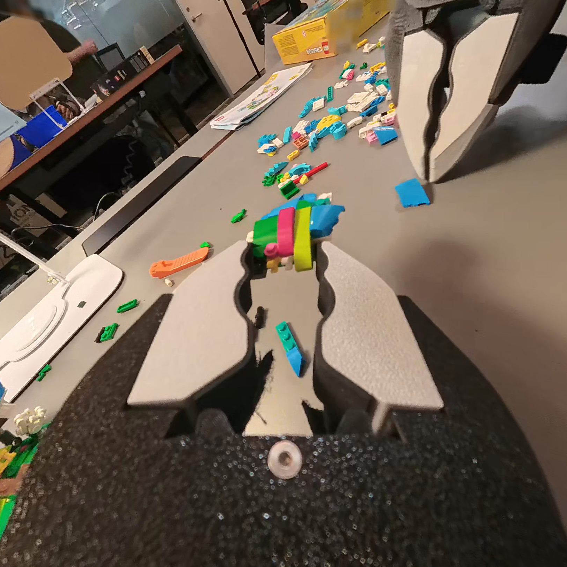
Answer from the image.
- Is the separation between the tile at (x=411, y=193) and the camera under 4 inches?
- nope
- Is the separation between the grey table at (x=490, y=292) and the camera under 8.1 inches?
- yep
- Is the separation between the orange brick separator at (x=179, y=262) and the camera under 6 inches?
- nope
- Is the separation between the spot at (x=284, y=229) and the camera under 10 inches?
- yep
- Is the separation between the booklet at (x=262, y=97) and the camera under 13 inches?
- nope
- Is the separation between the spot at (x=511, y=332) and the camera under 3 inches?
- nope
